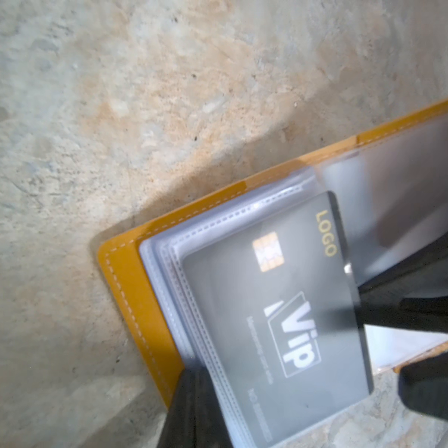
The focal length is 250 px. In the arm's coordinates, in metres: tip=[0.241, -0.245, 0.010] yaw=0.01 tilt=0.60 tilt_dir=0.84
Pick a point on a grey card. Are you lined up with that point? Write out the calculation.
Grey card: pixel (274, 310)
Going straight down, the gripper lands at: (183, 374)
Gap right in the picture ≈ 0.023 m
Gap up in the picture ≈ 0.028 m
Picture right, in the arm's axes = (cos(yaw), sin(yaw)) = (cos(0.01), sin(0.01)) = (1.000, 0.010)
Picture up, in the arm's axes = (-sin(yaw), cos(yaw)) = (-0.010, 1.000)
Move = gap right × picture right + gap up × picture up = 0.023 × (1.000, 0.010) + 0.028 × (-0.010, 1.000) = (0.023, 0.028) m
New position = tip + move = (0.241, -0.245) + (0.023, 0.028) = (0.264, -0.217) m
Distance to move = √(0.023² + 0.028²) = 0.036 m
Lined up (within 0.02 m)? 0.036 ≥ 0.02, so no
